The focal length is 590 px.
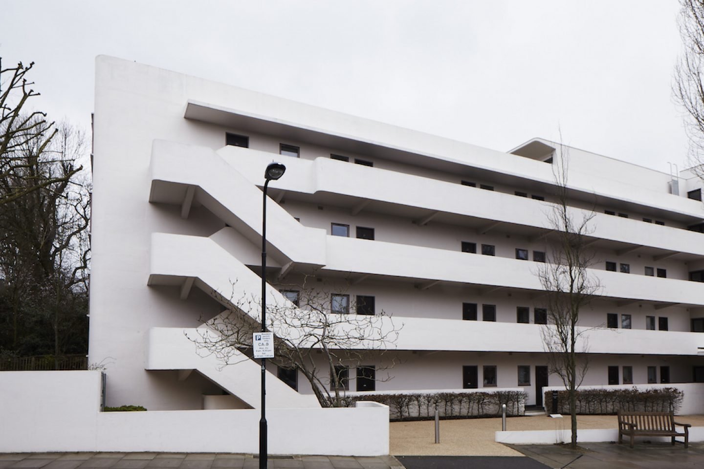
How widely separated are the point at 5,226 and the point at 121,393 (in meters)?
14.0

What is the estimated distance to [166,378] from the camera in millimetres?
21062

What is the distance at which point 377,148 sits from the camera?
86.7ft

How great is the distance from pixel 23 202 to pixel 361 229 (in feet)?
57.7

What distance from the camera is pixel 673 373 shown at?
36.0 m

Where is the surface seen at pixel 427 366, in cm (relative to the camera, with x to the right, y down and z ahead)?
(346, 606, 2709)

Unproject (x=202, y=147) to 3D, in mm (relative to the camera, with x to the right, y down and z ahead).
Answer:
(-5153, -2984, 20344)

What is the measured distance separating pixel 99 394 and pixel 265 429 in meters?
4.92

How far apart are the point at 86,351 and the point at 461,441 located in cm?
1932

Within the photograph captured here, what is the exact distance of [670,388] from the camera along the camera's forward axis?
31.5 metres

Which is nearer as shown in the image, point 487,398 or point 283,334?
point 283,334

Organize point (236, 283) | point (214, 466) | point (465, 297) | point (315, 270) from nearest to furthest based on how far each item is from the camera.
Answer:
point (214, 466), point (236, 283), point (315, 270), point (465, 297)

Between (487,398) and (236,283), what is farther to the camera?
(487,398)

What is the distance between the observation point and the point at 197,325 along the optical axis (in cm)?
2208

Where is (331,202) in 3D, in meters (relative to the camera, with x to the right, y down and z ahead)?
(-0.89, -1.39, 25.31)

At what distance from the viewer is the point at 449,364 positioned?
91.0ft

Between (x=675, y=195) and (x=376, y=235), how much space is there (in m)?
22.5

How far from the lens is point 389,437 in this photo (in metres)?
19.4

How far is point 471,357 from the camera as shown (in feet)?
93.4

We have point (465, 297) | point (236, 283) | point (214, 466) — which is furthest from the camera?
point (465, 297)

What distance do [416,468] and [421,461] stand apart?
0.97 m

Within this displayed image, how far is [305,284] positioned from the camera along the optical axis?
79.2ft

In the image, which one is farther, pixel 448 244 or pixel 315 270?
pixel 448 244
